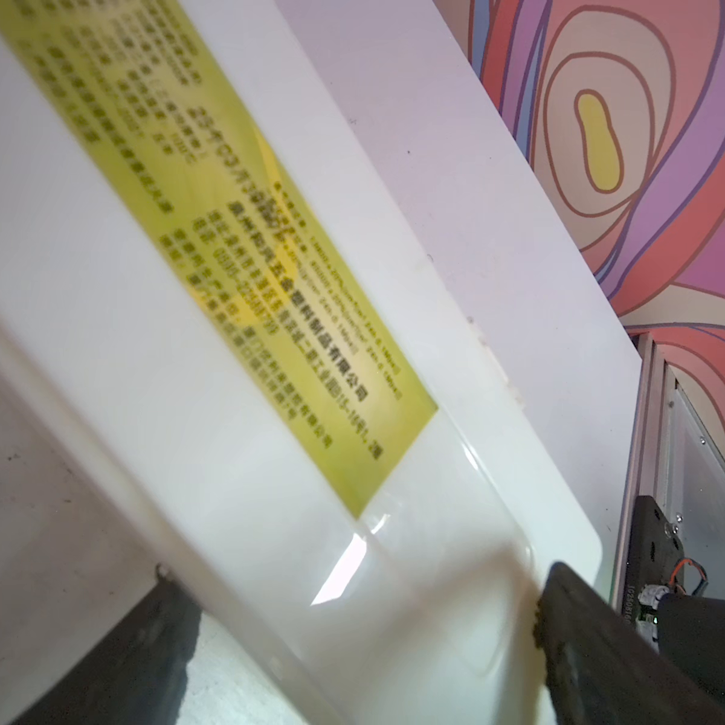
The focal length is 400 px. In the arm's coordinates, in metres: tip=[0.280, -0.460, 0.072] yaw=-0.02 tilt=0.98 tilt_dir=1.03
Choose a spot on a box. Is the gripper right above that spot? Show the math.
Box: at (155, 376)
Going straight down, the gripper lands at: (250, 558)
Error right in the image ≈ -0.053 m
Error up in the image ≈ 0.034 m
Image right, in the arm's axes = (cos(yaw), sin(yaw)) = (cos(-0.02), sin(-0.02)) = (1.000, -0.020)
Image up, in the arm's axes = (-sin(yaw), cos(yaw)) = (0.020, 1.000)
Move = error right × image right + error up × image up = -0.053 × (1.000, -0.020) + 0.034 × (0.020, 1.000) = (-0.052, 0.035) m
New position = tip + move = (0.280, -0.460) + (-0.052, 0.035) = (0.228, -0.425) m
Distance to move = √((-0.052)² + 0.035²) = 0.063 m
Lined up (within 0.02 m)? 0.063 ≥ 0.02, so no
